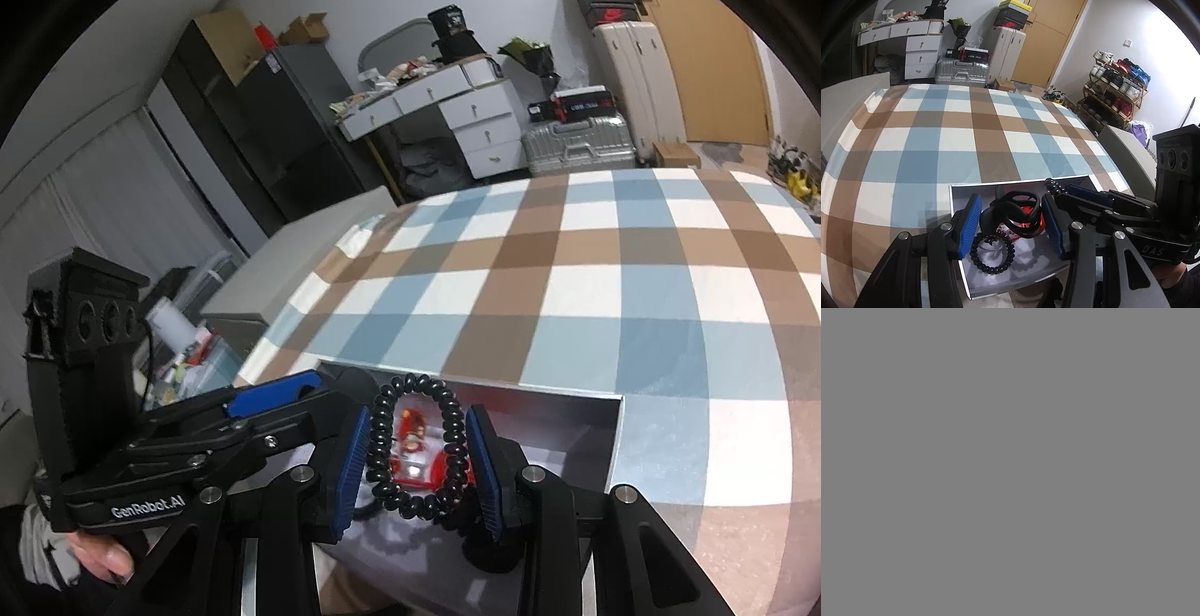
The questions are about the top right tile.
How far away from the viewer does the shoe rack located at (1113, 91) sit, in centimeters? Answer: 123.3 cm.
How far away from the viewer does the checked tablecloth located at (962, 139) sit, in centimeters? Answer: 25.7 cm.
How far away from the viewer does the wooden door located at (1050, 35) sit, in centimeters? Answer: 162.1 cm.
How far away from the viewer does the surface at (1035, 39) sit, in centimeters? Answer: 165.3 cm.
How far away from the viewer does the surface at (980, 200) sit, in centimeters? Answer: 11.1 cm.
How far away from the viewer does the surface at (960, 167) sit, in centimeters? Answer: 21.6 cm.
